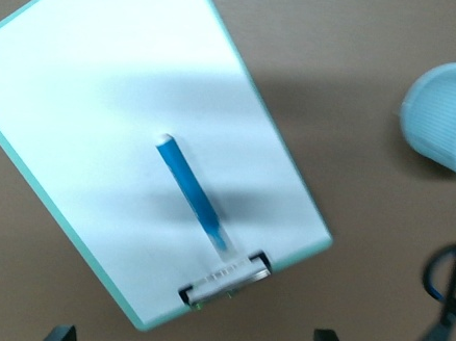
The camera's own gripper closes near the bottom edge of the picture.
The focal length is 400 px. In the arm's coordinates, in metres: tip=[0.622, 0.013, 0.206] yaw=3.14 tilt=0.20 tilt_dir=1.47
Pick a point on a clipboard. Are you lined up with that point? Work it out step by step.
Clipboard: at (77, 98)
Going straight down, the gripper lands at: (215, 185)
Offset right in the picture ~ -0.116 m
Offset up in the picture ~ 0.080 m
Picture right, in the arm's axes = (cos(yaw), sin(yaw)) = (cos(3.14), sin(3.14)) = (-1.000, 0.002)
Picture up, in the arm's axes = (-sin(yaw), cos(yaw)) = (-0.002, -1.000)
Move = offset right * picture right + offset up * picture up = -0.116 * (-1.000, 0.002) + 0.080 * (-0.002, -1.000) = (0.116, -0.080) m
Goal = tip + move = (0.622, 0.013) + (0.116, -0.080) = (0.738, -0.067) m
Distance to move = sqrt(0.116**2 + (-0.080)**2) = 0.141 m
Lined up (within 0.02 m)? 0.141 >= 0.02, so no
